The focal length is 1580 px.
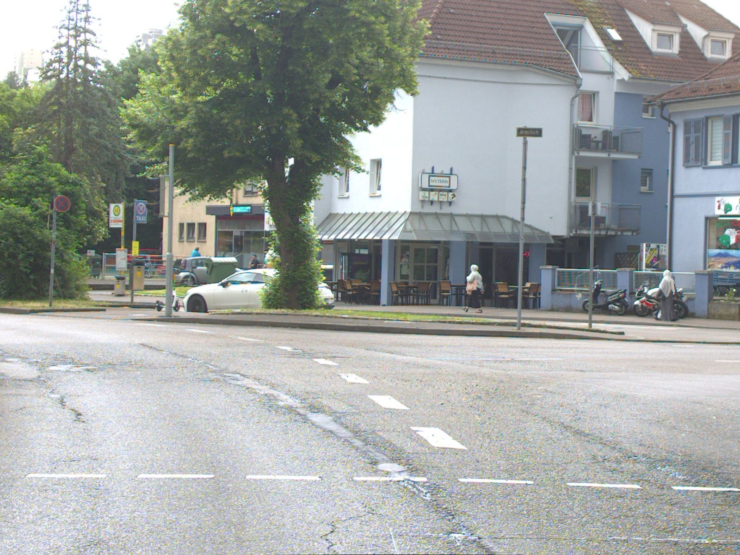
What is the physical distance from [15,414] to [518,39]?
152 ft

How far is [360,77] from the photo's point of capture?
35.9 meters

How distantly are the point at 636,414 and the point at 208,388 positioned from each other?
15.3ft

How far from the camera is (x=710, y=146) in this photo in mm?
53423

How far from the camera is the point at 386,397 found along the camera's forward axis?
16671 millimetres

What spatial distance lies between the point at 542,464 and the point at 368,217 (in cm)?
4850

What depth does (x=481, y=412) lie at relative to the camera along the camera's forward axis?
50.7 feet

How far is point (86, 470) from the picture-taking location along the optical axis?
1095cm

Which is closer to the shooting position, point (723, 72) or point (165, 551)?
point (165, 551)

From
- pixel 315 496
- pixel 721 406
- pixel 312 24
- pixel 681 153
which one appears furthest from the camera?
pixel 681 153

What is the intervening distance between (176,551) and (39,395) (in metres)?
8.73

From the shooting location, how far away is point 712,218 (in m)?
53.4

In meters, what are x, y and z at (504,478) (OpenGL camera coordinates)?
(0.92, -1.36, -10.78)

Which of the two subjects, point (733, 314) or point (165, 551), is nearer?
point (165, 551)

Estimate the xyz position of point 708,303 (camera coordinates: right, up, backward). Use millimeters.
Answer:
(10369, -797, -48464)

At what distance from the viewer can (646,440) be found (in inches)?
536

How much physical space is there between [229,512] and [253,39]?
28.0 m

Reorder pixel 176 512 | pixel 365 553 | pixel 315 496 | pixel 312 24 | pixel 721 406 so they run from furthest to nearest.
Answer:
pixel 312 24, pixel 721 406, pixel 315 496, pixel 176 512, pixel 365 553

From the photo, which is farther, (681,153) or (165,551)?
(681,153)

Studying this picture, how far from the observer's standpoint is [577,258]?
202 ft

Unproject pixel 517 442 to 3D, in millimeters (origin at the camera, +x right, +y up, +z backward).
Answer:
(1227, -1364, -13185)

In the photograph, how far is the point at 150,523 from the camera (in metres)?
8.73

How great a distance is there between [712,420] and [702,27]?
5053 cm
